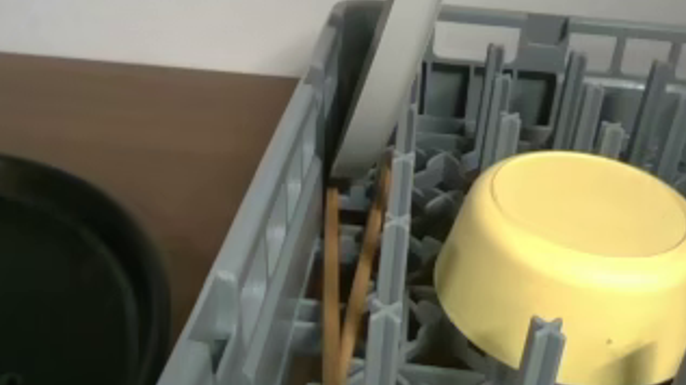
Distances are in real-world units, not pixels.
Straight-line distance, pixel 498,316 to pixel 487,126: 0.190m.
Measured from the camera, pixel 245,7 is 0.610m away.
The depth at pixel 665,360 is 0.264m.
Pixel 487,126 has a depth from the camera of 0.437m.
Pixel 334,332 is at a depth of 0.315m.
